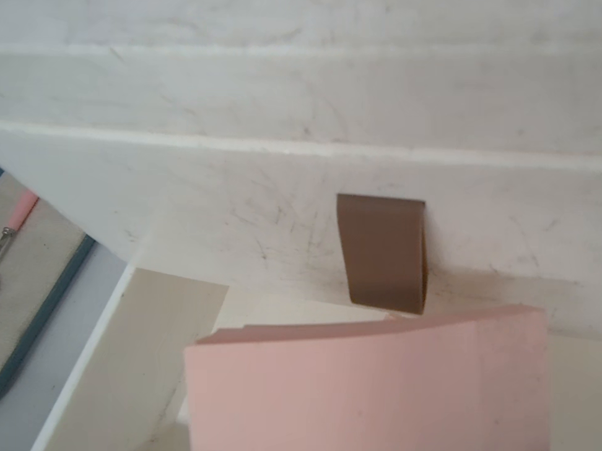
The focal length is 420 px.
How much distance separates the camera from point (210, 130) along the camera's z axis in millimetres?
93

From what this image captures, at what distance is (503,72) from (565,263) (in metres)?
0.06

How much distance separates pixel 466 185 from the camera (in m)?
0.08

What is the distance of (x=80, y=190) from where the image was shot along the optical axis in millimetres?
130

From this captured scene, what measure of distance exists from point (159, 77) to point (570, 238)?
92 mm

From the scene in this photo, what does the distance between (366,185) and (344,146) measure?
1.2 centimetres

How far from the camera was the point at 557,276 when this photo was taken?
103mm

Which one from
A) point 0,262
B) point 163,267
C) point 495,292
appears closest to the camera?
point 495,292

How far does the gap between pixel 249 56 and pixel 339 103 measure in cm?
1.7

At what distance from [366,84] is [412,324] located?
0.128 ft

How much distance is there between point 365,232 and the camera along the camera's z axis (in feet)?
0.33

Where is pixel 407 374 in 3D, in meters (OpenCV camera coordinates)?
(0.018, 0.023, 0.065)

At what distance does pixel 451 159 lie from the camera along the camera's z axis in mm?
77

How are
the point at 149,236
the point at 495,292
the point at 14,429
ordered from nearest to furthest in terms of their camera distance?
the point at 495,292 → the point at 149,236 → the point at 14,429

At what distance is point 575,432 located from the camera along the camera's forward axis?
174 millimetres

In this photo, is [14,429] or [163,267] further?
[14,429]

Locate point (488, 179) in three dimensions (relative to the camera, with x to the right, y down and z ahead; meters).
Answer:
(0.037, -0.008, 0.079)

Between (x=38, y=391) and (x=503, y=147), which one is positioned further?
(x=38, y=391)

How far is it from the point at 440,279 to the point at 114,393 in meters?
0.15

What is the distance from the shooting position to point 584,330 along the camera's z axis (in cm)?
12.6

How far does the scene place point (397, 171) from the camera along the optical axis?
0.09 meters

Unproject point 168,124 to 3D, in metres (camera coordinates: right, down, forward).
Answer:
(-0.028, -0.021, 0.095)

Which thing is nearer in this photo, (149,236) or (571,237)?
(571,237)
